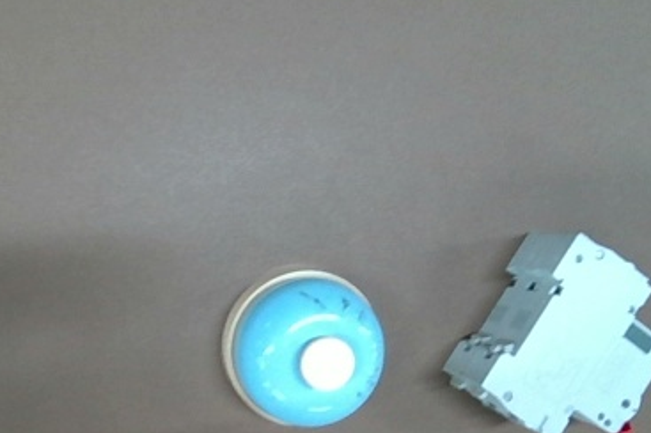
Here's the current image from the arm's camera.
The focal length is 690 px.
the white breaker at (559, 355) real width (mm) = 69
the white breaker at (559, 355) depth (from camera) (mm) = 276
